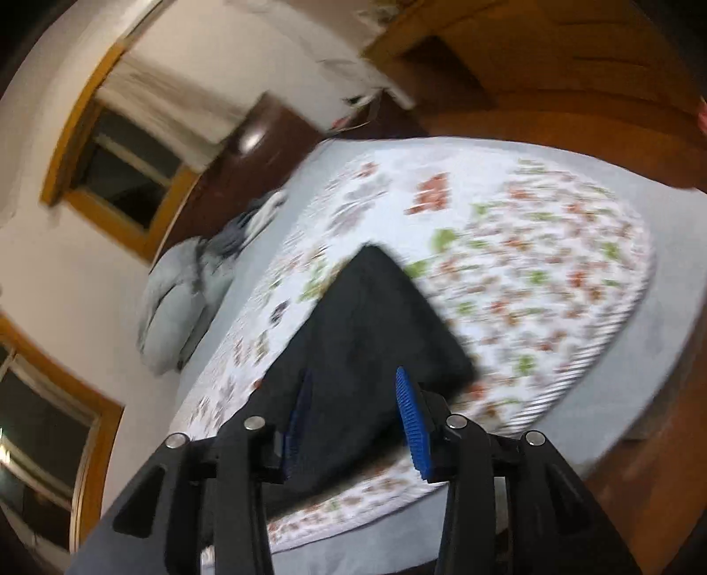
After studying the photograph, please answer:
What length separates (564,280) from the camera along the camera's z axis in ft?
0.465

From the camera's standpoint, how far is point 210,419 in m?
0.680

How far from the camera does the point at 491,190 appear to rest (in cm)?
23.6

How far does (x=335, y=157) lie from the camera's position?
3.243 feet

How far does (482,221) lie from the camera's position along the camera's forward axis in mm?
230

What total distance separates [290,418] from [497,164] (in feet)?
1.023

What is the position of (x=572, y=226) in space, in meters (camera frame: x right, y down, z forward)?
(0.170, -0.058, 0.151)

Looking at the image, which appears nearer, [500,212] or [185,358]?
[500,212]

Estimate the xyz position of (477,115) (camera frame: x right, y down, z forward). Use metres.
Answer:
(0.819, -1.216, 1.320)

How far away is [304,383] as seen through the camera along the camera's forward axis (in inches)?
3.97

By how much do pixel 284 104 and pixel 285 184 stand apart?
0.641m

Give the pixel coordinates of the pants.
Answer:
(371, 319)

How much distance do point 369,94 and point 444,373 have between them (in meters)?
2.105

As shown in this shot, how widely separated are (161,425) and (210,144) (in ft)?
6.996

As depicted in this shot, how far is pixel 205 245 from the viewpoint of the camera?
5.104 ft

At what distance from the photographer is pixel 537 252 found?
170mm

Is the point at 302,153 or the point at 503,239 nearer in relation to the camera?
the point at 503,239

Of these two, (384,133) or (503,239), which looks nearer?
(503,239)

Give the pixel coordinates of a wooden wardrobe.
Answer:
(552, 66)
